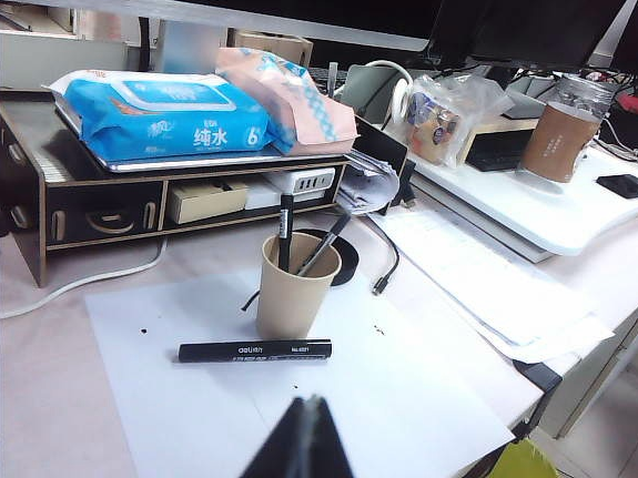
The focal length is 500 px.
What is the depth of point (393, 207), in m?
0.830
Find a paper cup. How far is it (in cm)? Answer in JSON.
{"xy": [291, 299], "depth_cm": 44.9}
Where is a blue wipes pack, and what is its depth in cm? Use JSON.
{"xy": [135, 114], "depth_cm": 46.4}
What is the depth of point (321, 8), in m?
0.595
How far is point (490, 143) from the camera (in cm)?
100.0
